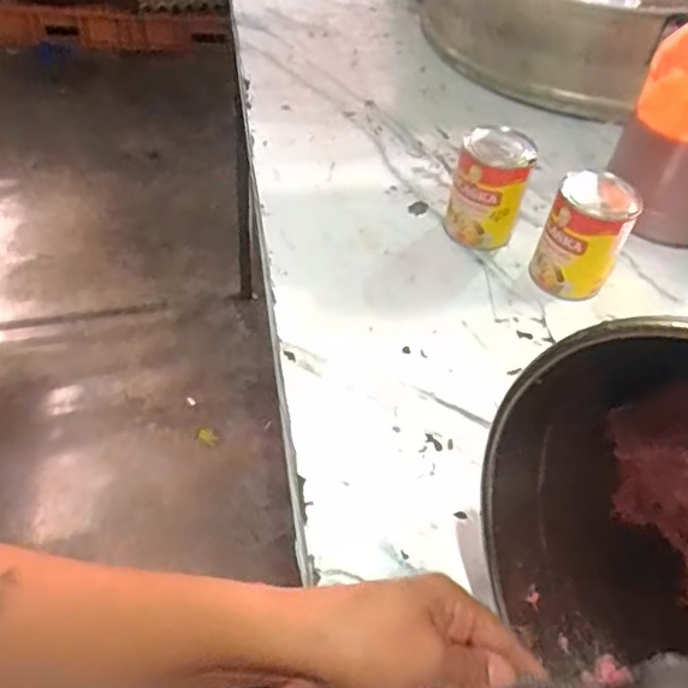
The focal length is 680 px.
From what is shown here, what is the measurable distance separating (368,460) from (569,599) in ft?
0.56

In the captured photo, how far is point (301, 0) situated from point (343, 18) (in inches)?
3.38

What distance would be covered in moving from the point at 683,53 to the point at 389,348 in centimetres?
39.4

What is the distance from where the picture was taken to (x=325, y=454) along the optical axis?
0.52 metres

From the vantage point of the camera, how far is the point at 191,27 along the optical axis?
261.9 centimetres

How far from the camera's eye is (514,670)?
328mm

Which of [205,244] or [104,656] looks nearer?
[104,656]

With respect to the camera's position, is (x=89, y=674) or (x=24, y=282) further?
(x=24, y=282)

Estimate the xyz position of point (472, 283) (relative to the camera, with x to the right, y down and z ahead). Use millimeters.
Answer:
(127, -60, 675)

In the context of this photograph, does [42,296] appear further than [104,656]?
Yes

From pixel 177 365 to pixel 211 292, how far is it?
25.3cm

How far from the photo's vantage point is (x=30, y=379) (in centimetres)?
143.0

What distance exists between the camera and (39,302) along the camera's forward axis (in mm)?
1583

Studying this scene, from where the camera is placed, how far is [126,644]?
0.29 m

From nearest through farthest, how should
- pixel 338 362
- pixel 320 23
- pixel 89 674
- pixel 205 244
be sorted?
pixel 89 674 < pixel 338 362 < pixel 320 23 < pixel 205 244

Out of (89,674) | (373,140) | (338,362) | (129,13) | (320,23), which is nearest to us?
(89,674)

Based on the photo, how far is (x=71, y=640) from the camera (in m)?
0.28

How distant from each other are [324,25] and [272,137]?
363 millimetres

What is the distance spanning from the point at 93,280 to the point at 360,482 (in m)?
1.33

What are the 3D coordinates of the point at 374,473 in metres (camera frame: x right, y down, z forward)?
(0.023, 0.098, 0.515)

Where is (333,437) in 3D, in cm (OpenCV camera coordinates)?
(-0.8, 7.3, 53.4)

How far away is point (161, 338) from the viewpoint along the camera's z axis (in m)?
1.55

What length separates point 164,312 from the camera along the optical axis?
1611 mm
